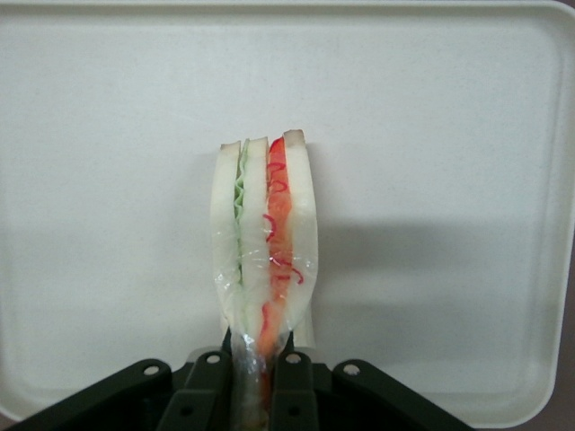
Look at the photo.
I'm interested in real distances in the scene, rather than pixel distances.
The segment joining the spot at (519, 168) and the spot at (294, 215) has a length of 158 mm.
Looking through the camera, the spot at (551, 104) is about 212 mm away.
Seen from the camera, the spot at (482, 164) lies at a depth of 217 mm.
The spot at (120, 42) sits 209 mm from the camera.
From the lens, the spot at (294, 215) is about 156 mm away.
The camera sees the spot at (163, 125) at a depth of 216 mm.
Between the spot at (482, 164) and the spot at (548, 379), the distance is 155 mm.
